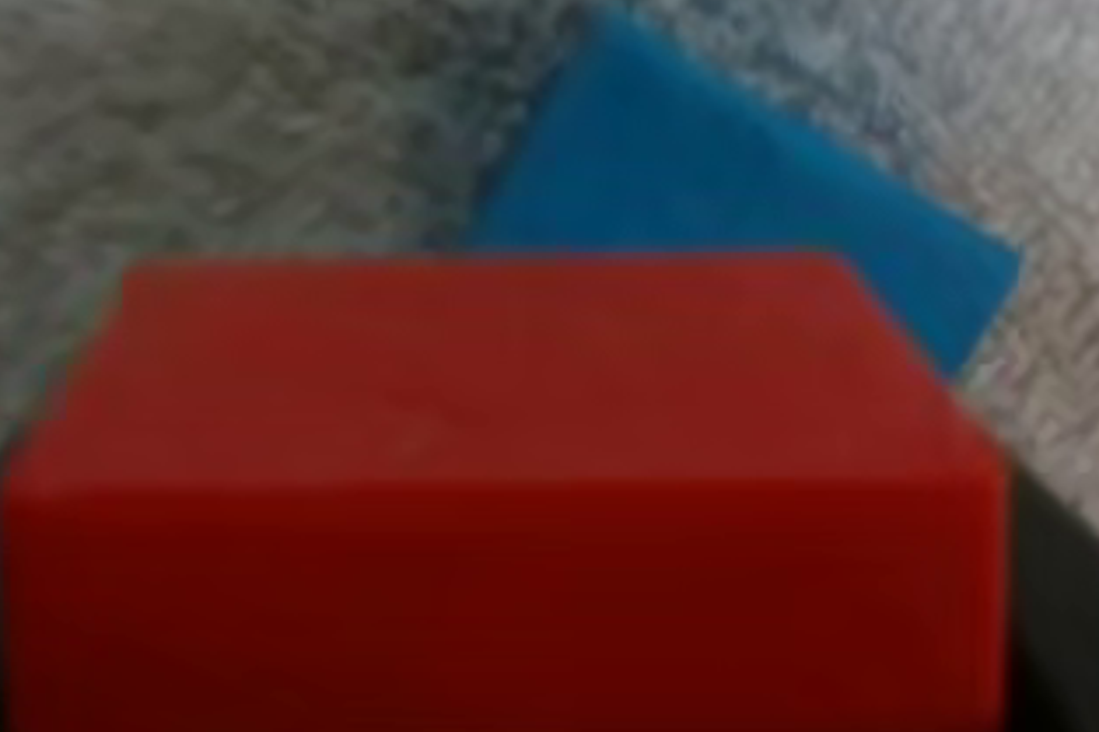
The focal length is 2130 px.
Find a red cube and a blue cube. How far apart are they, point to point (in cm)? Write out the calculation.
Red cube: at (505, 576), depth ≈ 8.9 cm
Blue cube: at (733, 194), depth ≈ 17.7 cm
Offset in the image plane ≈ 2.8 cm
Depth offset = 17.7 - 8.9 = 8.8 cm
Distance = √(offset in the image plane² + depth offset²) = √(2.8² + 8.8²) = 9.2 cm
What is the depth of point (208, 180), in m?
0.22
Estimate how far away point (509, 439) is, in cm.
9.4
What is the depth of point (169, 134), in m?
0.22
